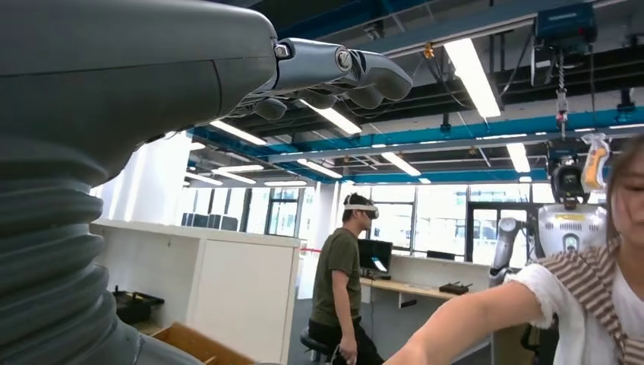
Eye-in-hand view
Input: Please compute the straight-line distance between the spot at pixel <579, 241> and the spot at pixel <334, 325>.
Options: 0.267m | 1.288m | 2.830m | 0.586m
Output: 1.288m
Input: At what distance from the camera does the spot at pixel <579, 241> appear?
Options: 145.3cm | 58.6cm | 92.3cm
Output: 145.3cm
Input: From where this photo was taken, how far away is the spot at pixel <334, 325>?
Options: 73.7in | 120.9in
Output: 73.7in
